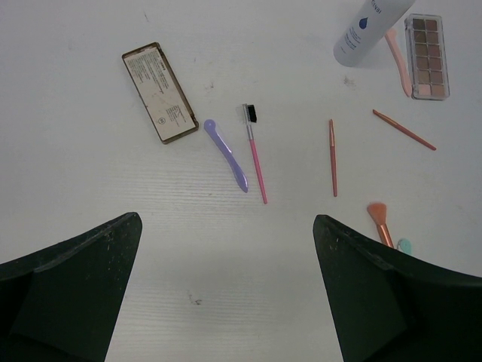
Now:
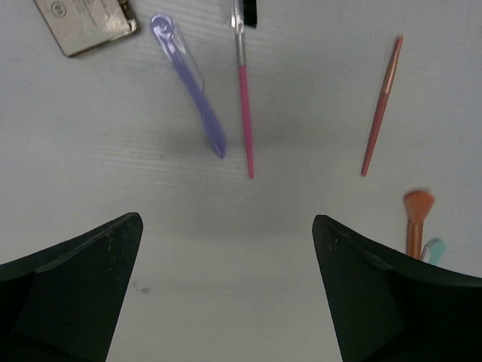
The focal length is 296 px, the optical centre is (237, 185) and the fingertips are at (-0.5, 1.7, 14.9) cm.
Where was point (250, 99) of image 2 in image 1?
[258, 157]
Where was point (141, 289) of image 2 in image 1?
[194, 301]
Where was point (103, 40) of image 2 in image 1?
[181, 132]
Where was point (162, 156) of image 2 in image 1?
[210, 194]
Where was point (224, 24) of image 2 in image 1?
[240, 122]
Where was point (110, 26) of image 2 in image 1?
[185, 125]
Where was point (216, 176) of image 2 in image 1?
[243, 205]
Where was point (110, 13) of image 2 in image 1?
[186, 120]
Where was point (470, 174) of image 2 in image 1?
[403, 190]
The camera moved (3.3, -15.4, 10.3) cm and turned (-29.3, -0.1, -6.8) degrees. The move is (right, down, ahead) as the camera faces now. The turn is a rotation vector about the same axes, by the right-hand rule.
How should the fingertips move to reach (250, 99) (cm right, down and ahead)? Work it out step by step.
In image 1: (258, 157)
Lens distortion: small
Corrected for the turn = (258, 157) rotated by (29.3, 0.1, 6.8) degrees = (277, -16)
Parallax in y = -16 - 99 = -115 px
Pixels from centre = -16 - 185 = -201 px
Depth = (focal length * move down - pixels from centre * move ahead) / parallax = (296 * (-15.4) - (-201) * 10.3) / (-115) = (-4558.4 - (-2070.3)) / (-115) = -2488.1 / (-115) = 21.6 cm
Right of the camera = (x - centre x) * depth / focal length = (250 - 237) * 21.6 / 296 = 0.9 cm
Down from the camera = (y - centre y) * depth / focal length = (99 - 185) * 21.6 / 296 = -6.3 cm
Offset = (right, down, depth) - fingertips = (0.9, -6.3, 21.6) - (-0.5, 1.7, 14.9) = (1.4, -8.0, 6.7) cm
Would closing now pinch that exact spot? no
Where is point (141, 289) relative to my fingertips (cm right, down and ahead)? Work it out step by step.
In image 1: (194, 301)
Lens distortion: small
Corrected for the turn = (194, 301) rotated by (29.3, 0.1, 6.8) degrees = (193, 139)
Parallax in y = 139 - 289 = -150 px
Pixels from centre = 139 - 185 = -46 px
Depth = (focal length * move down - pixels from centre * move ahead) / parallax = (296 * (-15.4) - (-46) * 10.3) / (-150) = (-4558.4 - (-473.8)) / (-150) = -4084.6 / (-150) = 27.2 cm
Right of the camera: about -9.0 cm
Down from the camera: about 9.7 cm
Offset = (right, down, depth) - fingertips = (-9.0, 9.7, 27.2) - (-0.5, 1.7, 14.9) = (-8.5, 8.0, 12.3) cm
Would closing now pinch that exact spot? no
